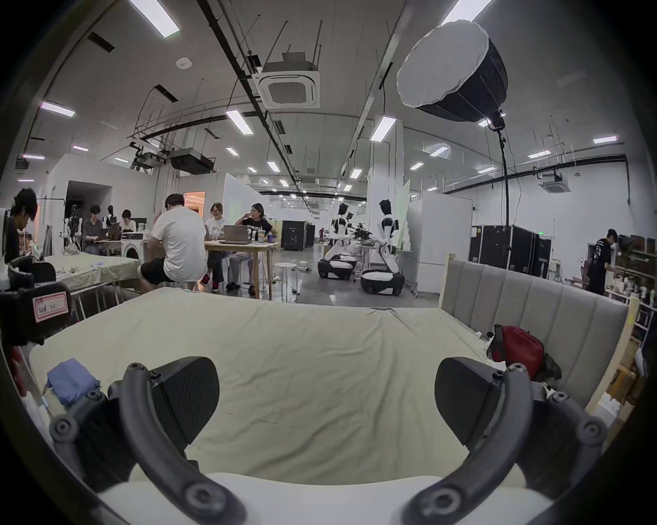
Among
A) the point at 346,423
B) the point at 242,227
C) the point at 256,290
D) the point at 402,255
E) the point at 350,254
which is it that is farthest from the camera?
the point at 350,254

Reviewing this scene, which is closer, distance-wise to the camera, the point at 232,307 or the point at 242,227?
the point at 232,307

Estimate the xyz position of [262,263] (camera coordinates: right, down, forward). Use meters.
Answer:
(-0.947, 0.007, 2.687)

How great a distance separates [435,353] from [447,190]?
8.658 meters

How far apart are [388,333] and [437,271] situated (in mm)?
2647

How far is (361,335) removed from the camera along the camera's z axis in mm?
814

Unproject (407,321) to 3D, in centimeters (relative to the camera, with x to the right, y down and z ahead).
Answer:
(42.8, 31.9, 97.4)

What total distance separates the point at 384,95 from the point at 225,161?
6379 millimetres

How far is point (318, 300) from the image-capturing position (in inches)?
104.35

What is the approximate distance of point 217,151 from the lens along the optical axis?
6085mm

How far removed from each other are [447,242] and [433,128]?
493.3cm

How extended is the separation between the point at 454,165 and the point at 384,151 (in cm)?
343.5

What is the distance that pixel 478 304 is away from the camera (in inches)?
31.61

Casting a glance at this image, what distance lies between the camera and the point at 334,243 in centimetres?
420.5

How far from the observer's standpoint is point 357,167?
676.4cm

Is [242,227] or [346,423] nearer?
[346,423]

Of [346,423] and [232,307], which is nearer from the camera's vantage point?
[346,423]

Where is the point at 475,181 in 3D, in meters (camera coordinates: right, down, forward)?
(6.004, -3.328, 6.052)

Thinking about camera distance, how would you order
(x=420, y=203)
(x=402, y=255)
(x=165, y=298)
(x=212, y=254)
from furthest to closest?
(x=402, y=255) > (x=420, y=203) > (x=212, y=254) > (x=165, y=298)

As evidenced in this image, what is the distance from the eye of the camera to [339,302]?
2648mm

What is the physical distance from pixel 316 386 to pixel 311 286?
9.404 ft

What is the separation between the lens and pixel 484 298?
2.507 ft

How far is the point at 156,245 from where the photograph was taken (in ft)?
4.210
